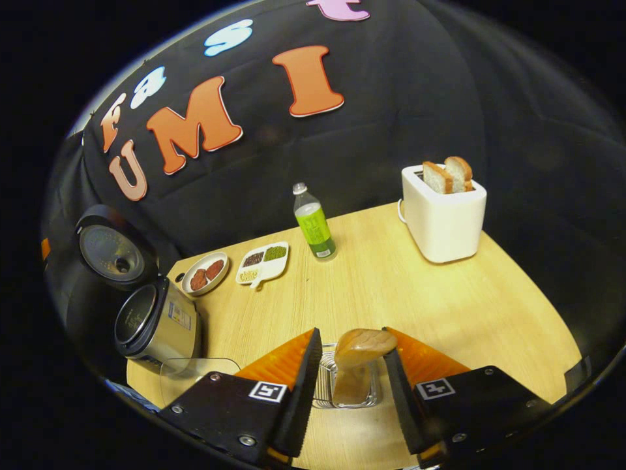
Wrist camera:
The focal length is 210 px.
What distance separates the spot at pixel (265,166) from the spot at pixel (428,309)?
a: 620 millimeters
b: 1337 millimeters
a
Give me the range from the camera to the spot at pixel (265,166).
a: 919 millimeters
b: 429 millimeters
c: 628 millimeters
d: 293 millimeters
c
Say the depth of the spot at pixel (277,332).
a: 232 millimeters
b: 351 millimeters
b
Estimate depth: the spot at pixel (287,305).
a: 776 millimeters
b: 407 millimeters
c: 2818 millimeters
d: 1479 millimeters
b
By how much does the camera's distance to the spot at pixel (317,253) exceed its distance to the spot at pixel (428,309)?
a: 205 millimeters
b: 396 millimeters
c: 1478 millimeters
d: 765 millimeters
a
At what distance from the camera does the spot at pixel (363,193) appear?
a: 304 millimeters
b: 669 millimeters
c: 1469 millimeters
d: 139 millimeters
b
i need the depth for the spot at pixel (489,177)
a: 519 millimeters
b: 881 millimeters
a
